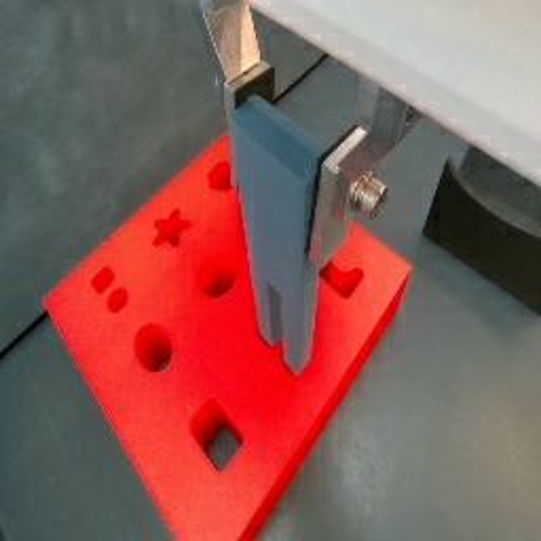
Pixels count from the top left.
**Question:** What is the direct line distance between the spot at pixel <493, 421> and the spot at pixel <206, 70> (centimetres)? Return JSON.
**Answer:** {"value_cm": 41.6}

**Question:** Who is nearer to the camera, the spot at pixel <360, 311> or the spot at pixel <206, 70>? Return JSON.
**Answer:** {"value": "spot at pixel <360, 311>"}

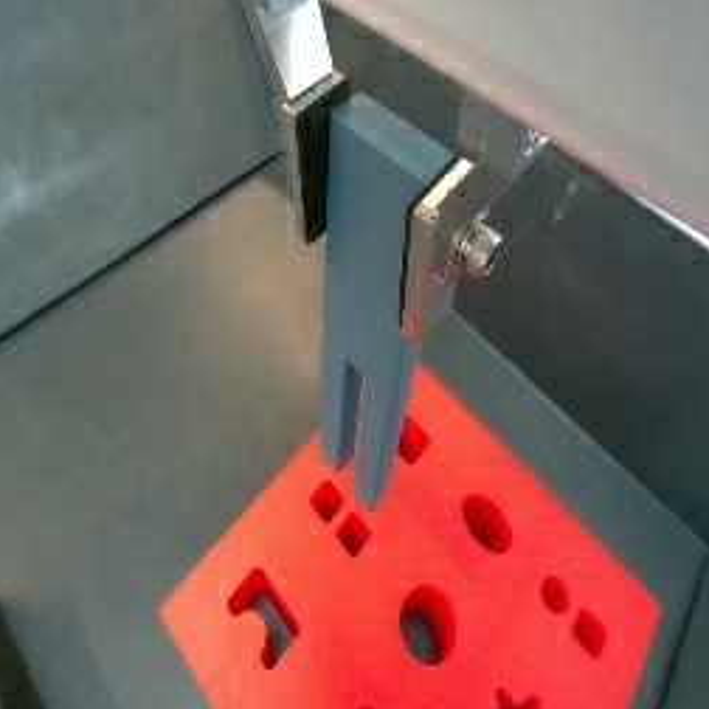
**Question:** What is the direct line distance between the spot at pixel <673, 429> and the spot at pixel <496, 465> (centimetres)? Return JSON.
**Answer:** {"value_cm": 15.7}

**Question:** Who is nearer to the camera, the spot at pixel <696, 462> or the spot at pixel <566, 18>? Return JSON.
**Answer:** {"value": "spot at pixel <566, 18>"}

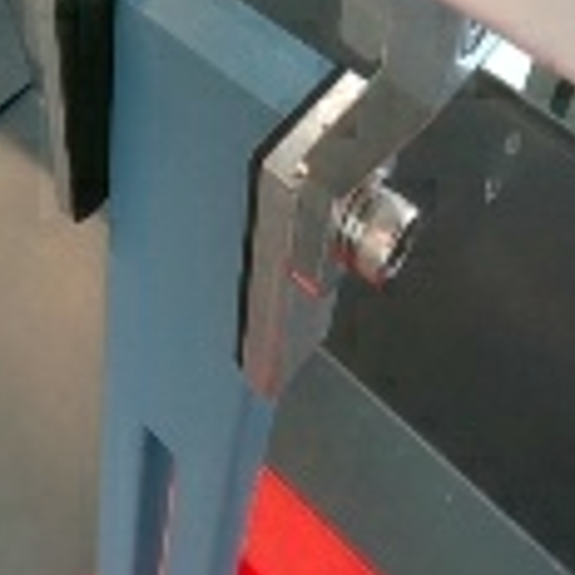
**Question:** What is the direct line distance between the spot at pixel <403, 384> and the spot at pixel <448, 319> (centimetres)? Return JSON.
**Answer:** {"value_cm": 4.3}

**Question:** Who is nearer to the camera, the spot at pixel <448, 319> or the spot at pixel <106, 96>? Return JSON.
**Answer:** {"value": "spot at pixel <106, 96>"}

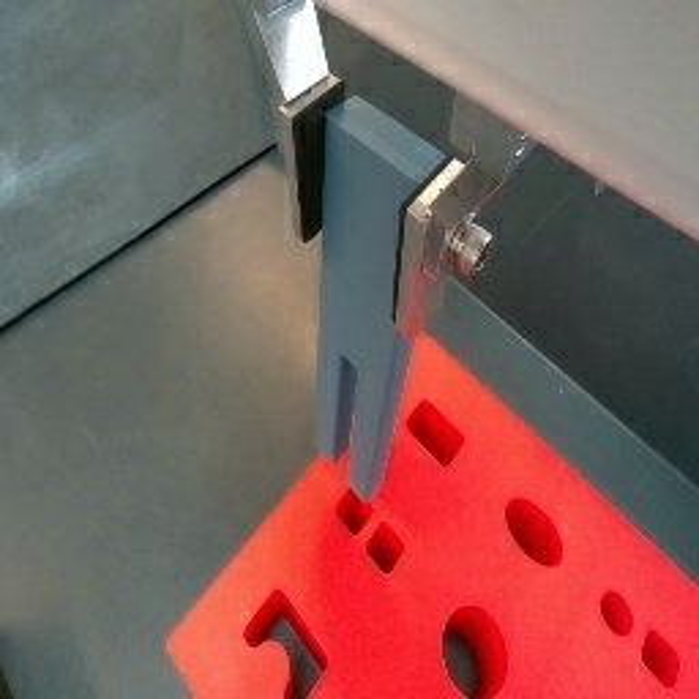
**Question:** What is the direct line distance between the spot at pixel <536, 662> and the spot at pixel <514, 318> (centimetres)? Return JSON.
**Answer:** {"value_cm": 23.2}

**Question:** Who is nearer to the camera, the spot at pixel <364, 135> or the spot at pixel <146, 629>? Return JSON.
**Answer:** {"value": "spot at pixel <364, 135>"}

